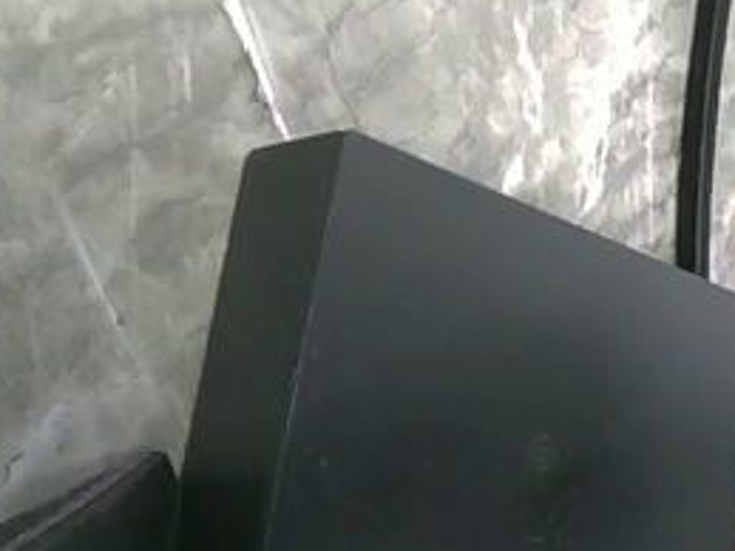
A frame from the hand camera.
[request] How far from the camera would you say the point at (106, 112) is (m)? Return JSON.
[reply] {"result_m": 0.157}
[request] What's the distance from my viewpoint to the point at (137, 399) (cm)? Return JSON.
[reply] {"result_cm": 15.7}
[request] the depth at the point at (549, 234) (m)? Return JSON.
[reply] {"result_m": 0.168}
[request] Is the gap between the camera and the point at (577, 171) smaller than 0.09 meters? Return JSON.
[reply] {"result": false}
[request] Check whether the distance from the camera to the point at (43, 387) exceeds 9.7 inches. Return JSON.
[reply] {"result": false}
